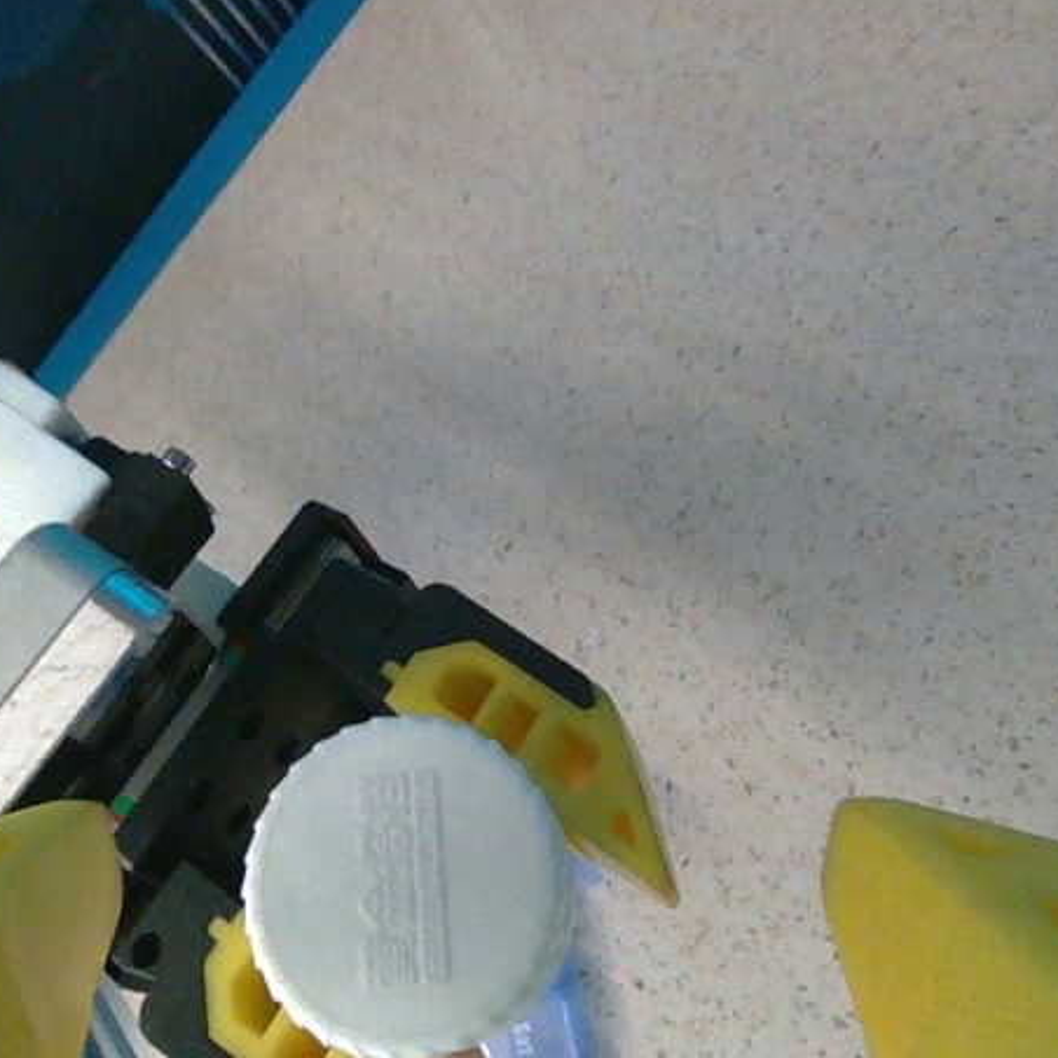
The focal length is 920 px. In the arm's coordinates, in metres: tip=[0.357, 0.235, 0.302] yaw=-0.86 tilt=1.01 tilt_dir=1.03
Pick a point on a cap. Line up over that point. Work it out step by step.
Cap: at (403, 883)
Spot straight below the gripper: (563, 868)
Gap right in the picture ≈ -0.018 m
Gap up in the picture ≈ -0.001 m
Picture right, in the arm's axes = (cos(yaw), sin(yaw)) = (cos(-0.86), sin(-0.86)) = (0.652, -0.758)
Picture up, in the arm's axes = (-sin(yaw), cos(yaw)) = (0.758, 0.652)
Move = gap right × picture right + gap up × picture up = -0.018 × (0.652, -0.758) + (-0.001) × (0.758, 0.652) = (-0.012, 0.013) m
Goal = tip + move = (0.357, 0.235) + (-0.012, 0.013) = (0.345, 0.248) m
Length of the move = √((-0.012)² + 0.013²) = 0.018 m
Lined up before the move (within 0.02 m)? 0.018 < 0.02, so yes
